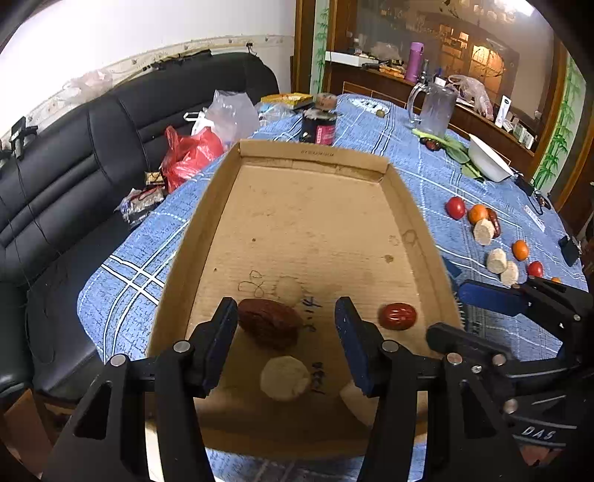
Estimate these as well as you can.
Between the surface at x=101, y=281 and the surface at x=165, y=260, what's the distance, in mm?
It's about 83 mm.
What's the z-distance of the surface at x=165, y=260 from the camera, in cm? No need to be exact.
Somewhere near 18 cm.
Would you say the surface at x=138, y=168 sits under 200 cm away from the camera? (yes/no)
yes
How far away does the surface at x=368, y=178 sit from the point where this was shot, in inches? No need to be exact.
About 11 in from the camera.
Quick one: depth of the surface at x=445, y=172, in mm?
Approximately 327 mm.
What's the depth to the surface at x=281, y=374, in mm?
106 mm or so.
